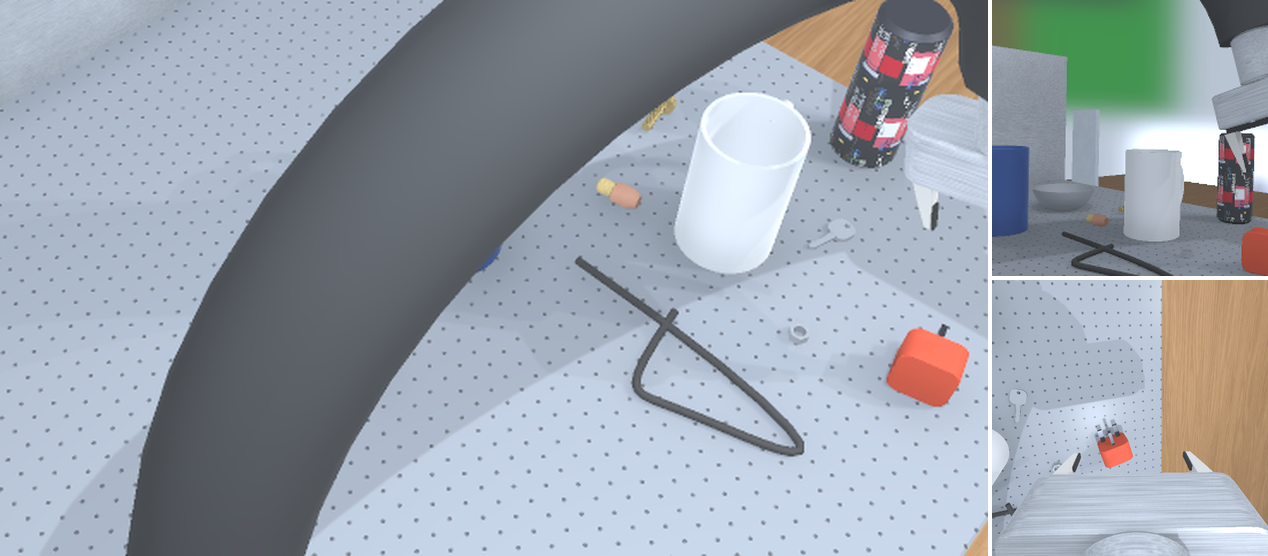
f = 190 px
### Find the depth of the plug seen at (x=1115, y=448).
23.9 centimetres.

### Find the depth of the nut seen at (x=1056, y=464).
26.1 centimetres.

### Find the depth of the key seen at (x=1018, y=401).
22.6 centimetres.

